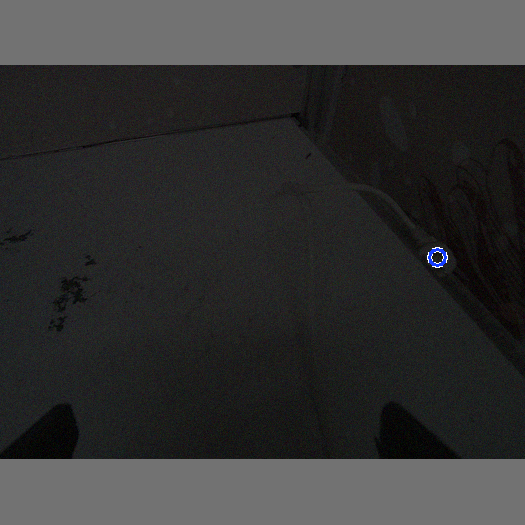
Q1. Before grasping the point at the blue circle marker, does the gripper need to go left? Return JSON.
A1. {"answer": false}

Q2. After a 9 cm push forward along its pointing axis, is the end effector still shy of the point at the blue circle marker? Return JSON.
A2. {"answer": true}

